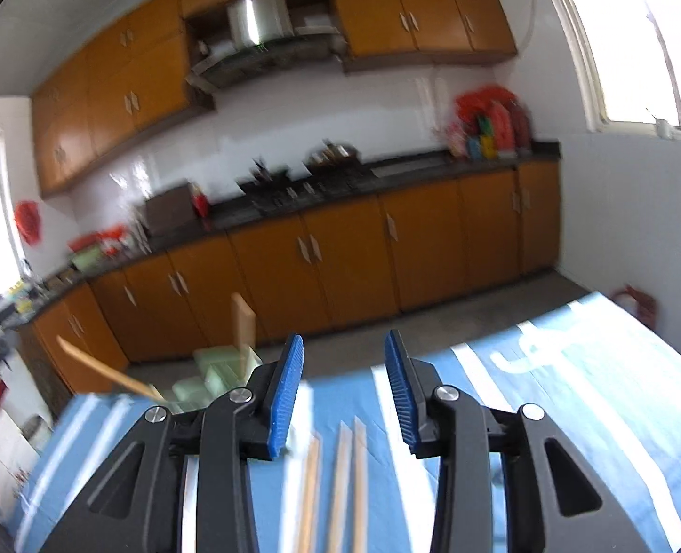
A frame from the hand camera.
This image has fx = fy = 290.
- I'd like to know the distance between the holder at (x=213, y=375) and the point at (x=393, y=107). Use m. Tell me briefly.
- About 1.85 m.
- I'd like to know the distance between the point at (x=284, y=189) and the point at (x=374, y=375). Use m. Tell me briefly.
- About 1.32 m.
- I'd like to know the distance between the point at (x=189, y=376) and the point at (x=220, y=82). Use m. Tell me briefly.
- About 1.75 m.
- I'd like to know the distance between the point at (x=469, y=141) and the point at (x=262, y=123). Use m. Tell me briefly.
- About 1.33 m.
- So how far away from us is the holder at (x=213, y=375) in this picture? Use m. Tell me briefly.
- 0.31 m or so.
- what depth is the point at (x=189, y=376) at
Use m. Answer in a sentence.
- The point at (x=189, y=376) sits about 1.48 m away.
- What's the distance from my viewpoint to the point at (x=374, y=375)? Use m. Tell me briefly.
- Roughly 0.43 m.
